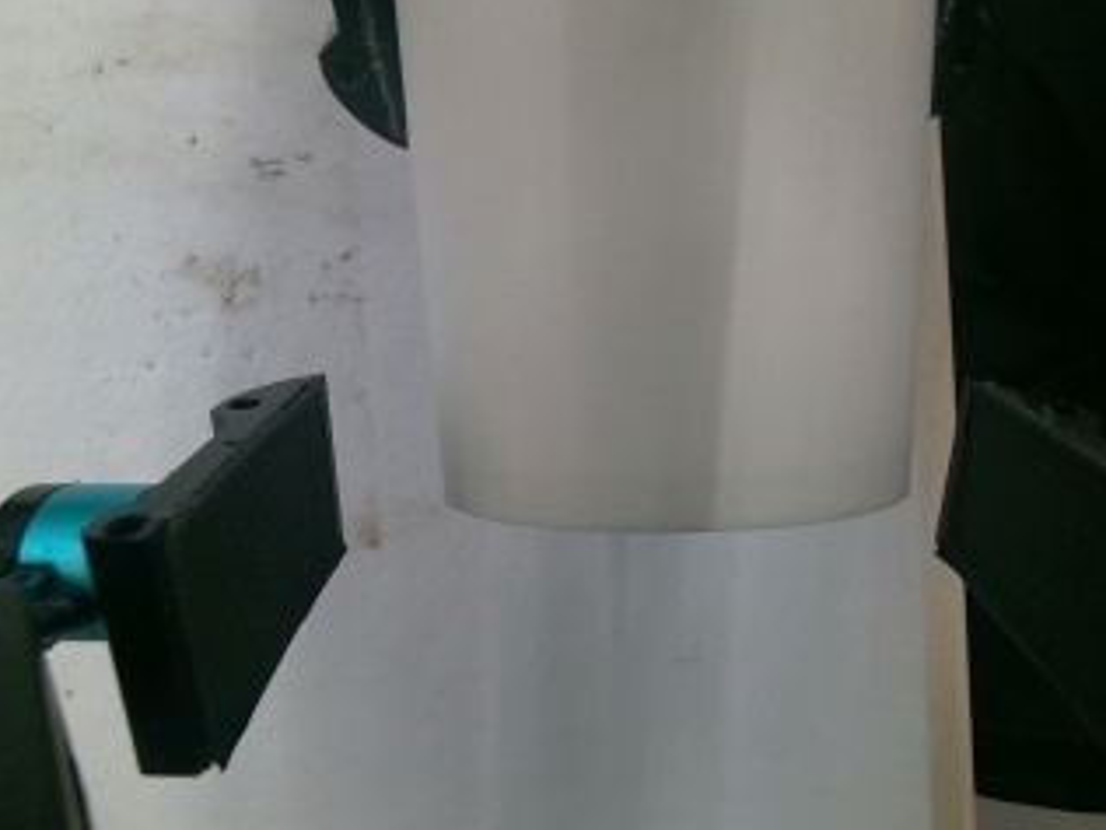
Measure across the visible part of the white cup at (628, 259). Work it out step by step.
Actual size ≈ 5.9 cm
Edge pixels: (425, 259), (922, 259)
Size in pixels = 922 - 425 = 497 px
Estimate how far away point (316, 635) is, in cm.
19.3
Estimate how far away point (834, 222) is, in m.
0.081
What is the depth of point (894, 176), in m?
0.084
